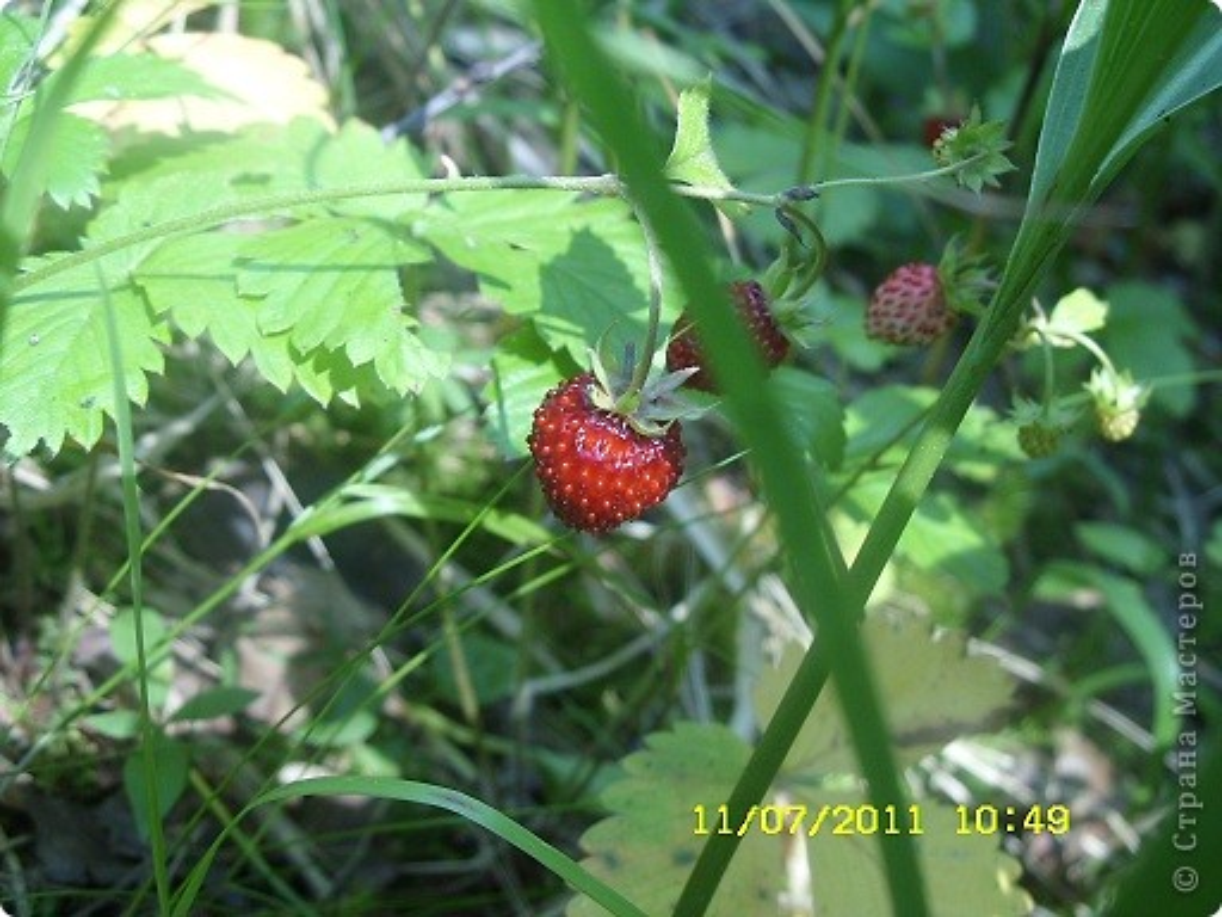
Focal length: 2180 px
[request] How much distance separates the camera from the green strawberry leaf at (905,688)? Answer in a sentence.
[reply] Along the camera's viewing axis, the green strawberry leaf at (905,688) is 25.7 cm out.
